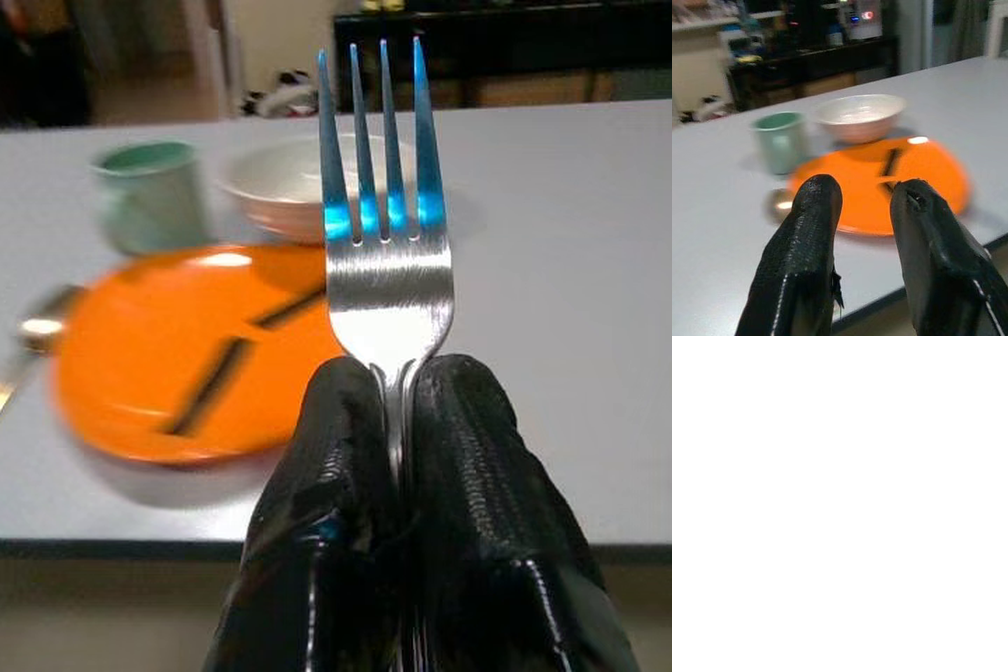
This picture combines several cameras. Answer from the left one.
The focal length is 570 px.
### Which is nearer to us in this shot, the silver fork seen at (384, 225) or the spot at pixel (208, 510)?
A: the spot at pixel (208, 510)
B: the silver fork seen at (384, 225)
B: the silver fork seen at (384, 225)

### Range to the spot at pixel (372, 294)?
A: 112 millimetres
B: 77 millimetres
A: 112 millimetres

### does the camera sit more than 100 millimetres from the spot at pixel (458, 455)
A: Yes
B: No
B: No

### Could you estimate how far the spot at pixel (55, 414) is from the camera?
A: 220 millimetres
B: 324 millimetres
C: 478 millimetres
B: 324 millimetres

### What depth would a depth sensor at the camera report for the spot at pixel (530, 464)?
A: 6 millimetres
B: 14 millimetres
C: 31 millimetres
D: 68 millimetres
D: 68 millimetres

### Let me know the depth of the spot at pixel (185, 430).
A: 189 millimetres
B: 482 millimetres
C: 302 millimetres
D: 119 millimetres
C: 302 millimetres

